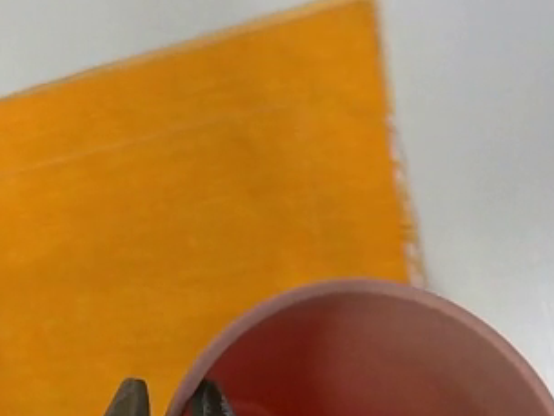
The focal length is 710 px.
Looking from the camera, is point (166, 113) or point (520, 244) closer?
point (520, 244)

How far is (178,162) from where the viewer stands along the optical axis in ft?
1.395

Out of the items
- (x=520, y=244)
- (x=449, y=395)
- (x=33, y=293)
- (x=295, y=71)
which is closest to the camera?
(x=449, y=395)

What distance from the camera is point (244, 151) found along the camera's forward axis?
16.44 inches

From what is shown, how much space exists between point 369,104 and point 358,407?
0.250 metres

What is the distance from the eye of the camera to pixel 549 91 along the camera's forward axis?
1.268 ft

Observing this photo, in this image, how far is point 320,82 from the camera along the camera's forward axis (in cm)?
41.0

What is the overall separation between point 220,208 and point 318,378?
24.8 centimetres

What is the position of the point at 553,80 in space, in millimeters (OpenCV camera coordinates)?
(138, -63, 386)

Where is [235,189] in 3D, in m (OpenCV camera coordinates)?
(-0.025, -0.010, 0.418)

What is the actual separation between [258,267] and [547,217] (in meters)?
0.154

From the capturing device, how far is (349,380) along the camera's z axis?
0.177 m

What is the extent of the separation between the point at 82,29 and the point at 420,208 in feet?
0.753

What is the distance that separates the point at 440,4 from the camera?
399mm

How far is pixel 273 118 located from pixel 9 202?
178 millimetres

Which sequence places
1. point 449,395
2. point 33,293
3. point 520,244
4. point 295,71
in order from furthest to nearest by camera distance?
point 33,293 > point 295,71 > point 520,244 > point 449,395

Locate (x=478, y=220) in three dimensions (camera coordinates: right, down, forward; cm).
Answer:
(10.5, 0.8, 39.1)

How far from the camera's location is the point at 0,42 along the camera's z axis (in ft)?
1.490

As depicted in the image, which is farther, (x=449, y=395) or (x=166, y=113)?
(x=166, y=113)

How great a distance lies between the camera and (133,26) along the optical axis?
435mm

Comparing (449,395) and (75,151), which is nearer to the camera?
(449,395)

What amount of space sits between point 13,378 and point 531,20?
366 mm

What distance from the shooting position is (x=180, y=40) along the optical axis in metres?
0.428
